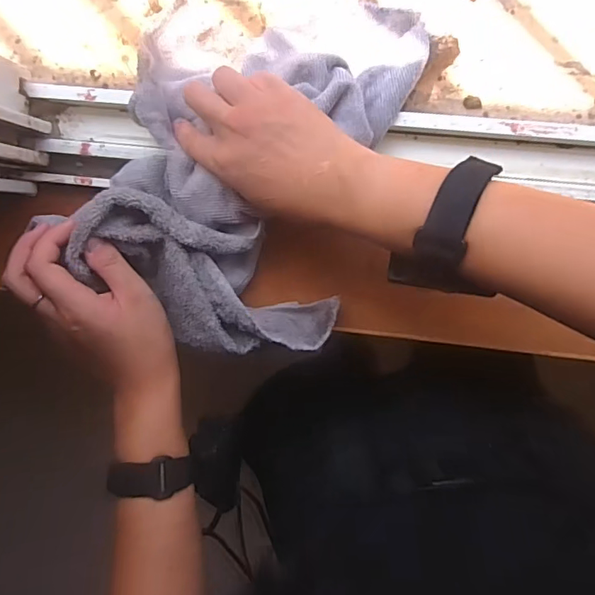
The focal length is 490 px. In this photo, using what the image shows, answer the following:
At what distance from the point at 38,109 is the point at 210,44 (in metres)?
0.16

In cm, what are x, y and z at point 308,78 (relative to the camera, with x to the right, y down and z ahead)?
(0.7, -16.6, 35.4)

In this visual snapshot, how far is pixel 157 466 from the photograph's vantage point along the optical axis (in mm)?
361

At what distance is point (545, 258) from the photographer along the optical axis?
0.26 metres

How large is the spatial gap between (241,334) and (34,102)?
0.860ft

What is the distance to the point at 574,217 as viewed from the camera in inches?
9.89

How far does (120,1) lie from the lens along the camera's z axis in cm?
40.6

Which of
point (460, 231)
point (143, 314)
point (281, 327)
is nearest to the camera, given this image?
point (460, 231)

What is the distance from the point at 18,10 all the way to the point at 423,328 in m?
0.46

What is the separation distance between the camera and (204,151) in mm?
334

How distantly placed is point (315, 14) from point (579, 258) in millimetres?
297

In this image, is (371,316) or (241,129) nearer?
(241,129)

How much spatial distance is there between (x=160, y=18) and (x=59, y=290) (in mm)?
257

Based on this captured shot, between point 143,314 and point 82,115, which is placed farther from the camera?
point 82,115

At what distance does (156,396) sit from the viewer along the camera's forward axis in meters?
0.36

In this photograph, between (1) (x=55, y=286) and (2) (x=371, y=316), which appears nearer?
(1) (x=55, y=286)

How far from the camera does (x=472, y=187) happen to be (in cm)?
26.9

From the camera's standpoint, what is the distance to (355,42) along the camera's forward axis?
0.39m

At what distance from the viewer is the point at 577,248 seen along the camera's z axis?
0.25m

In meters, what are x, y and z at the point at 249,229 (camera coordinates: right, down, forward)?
(-0.038, -0.054, 0.371)

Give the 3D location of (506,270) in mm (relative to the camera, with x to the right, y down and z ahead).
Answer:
(110, -17, 270)

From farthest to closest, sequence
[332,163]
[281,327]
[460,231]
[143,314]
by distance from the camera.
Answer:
[281,327] → [143,314] → [332,163] → [460,231]

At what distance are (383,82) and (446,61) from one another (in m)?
0.08
